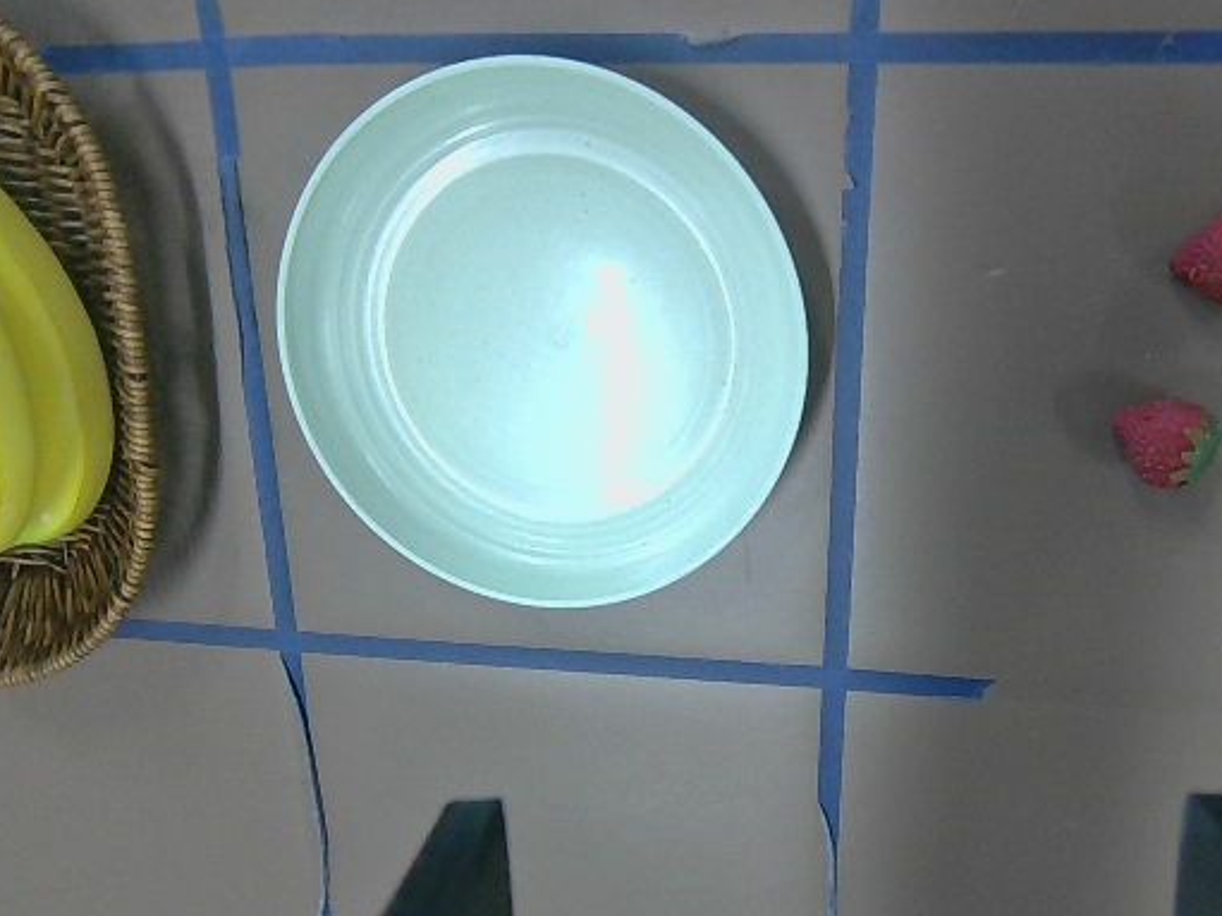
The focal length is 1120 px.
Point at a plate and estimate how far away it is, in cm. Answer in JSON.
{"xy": [541, 314], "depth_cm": 41.4}
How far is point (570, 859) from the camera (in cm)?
50.1
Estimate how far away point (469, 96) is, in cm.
38.1
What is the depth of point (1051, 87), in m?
0.37
